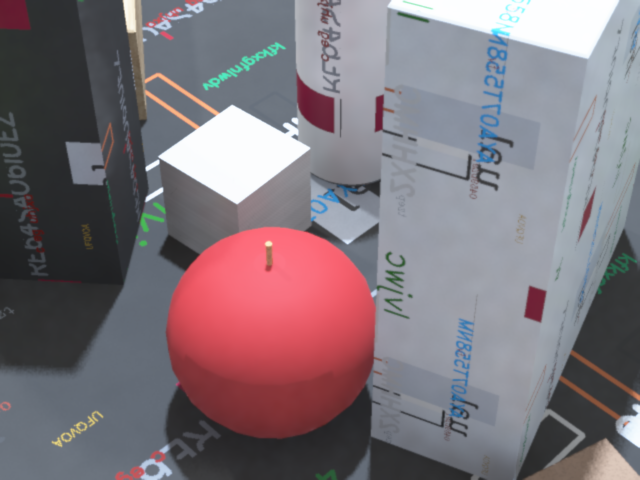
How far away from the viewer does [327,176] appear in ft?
2.015

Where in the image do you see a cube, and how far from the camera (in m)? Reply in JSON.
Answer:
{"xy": [234, 181], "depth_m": 0.551}

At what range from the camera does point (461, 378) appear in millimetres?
462

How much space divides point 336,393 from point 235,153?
0.139 metres

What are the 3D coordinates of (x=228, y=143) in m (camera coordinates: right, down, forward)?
(-0.041, -0.044, 0.570)

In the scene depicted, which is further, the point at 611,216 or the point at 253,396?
the point at 611,216

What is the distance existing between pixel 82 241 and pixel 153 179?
8.0cm

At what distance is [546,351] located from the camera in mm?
462

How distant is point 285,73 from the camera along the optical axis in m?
0.687

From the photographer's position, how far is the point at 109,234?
550 millimetres

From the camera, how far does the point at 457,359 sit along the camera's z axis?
45.6 cm

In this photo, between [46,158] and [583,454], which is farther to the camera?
[46,158]

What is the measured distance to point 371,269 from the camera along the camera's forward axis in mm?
580

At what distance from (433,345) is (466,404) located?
3.0 cm

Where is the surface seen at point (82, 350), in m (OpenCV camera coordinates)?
(-0.103, 0.048, 0.545)

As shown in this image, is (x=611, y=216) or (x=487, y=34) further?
(x=611, y=216)

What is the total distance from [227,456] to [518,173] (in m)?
0.188

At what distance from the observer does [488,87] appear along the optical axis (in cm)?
36.9
